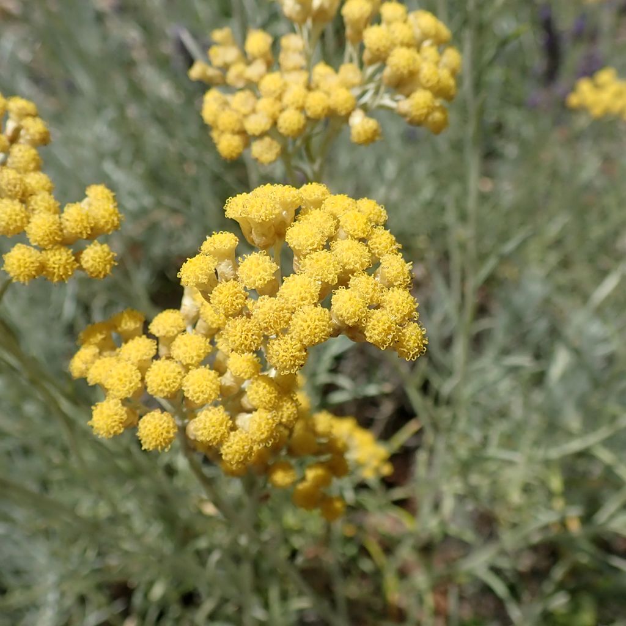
Find the real distance, not the image one, between the large flower cluster in foreground seen at <260, 341> and the small round yellow floret seen at <210, 426>. [m]
0.011 meters.

What is the true 3D distance from the tiny yellow pompom flower seen at <110, 418> to the spot at <40, 224>, in m?
0.023 meters.

how far is it the spot at <343, 318> to the spot at <321, 445>
[m]
0.025 meters.

what is distance of the large flower cluster in foreground seen at <260, 341> to the camera
1. 0.205 meters 2. 0.446 meters 3. 0.095 meters
3

what is distance of the small round yellow floret seen at <210, 426> to the camera
1. 0.098 meters 2. 0.021 meters 3. 0.010 meters 4. 0.046 meters
1

Can you tell how far the spot at <343, 318> is from the camera?
1. 0.047 meters 2. 0.094 meters
2

How far does the tiny yellow pompom flower seen at <110, 418> lie from the point of view of this shot?
1. 0.428 meters 2. 0.207 meters 3. 0.100 meters
3

